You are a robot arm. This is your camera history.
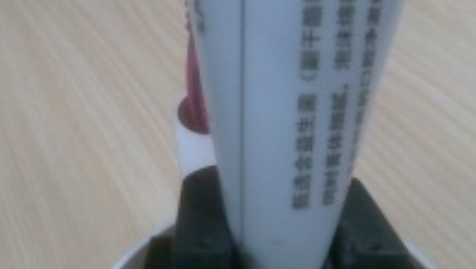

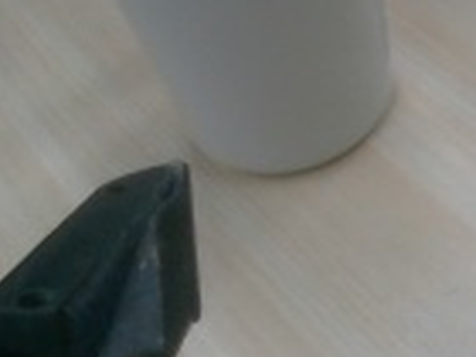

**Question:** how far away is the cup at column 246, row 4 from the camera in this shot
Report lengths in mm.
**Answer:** 182 mm

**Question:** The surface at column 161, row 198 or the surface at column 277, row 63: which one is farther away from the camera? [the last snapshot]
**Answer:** the surface at column 277, row 63

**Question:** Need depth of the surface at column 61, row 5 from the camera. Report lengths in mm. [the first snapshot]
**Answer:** 366 mm

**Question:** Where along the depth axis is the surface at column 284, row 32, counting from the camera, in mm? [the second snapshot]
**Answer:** 189 mm

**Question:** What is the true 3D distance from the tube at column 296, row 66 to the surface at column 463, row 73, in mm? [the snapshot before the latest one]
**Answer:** 261 mm

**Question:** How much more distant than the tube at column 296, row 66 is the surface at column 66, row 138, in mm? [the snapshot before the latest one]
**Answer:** 207 mm

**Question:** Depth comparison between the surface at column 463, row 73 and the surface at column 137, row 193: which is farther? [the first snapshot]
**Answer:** the surface at column 463, row 73

